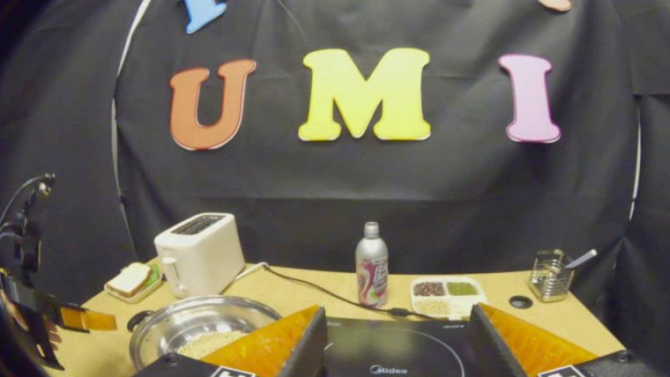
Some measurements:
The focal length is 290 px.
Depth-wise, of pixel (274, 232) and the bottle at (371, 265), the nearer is the bottle at (371, 265).
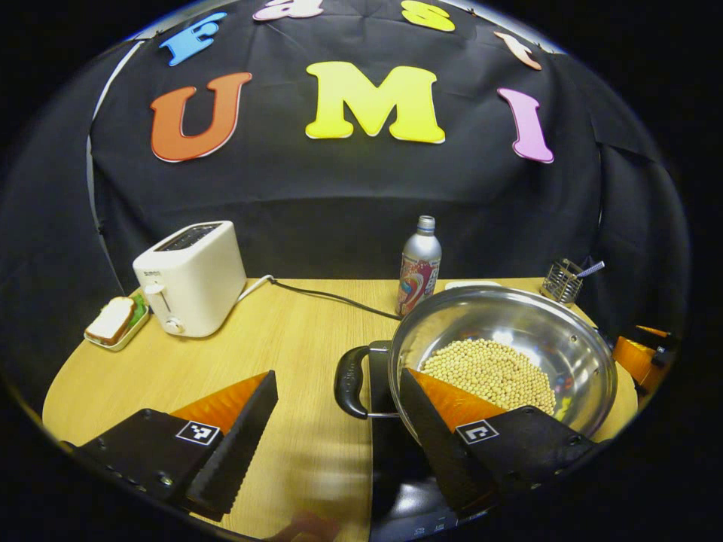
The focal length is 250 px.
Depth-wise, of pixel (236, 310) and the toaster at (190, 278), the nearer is the toaster at (190, 278).
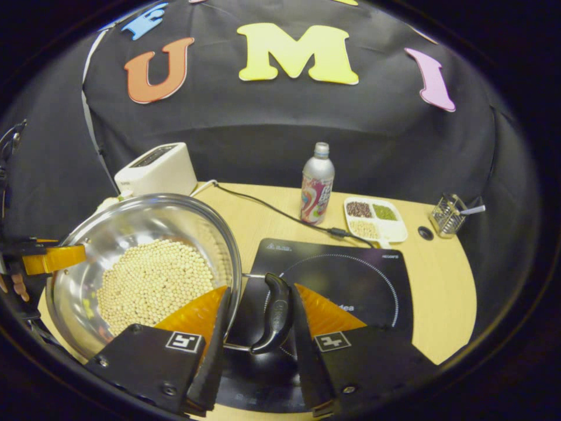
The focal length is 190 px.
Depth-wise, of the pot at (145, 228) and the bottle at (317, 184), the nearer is the pot.
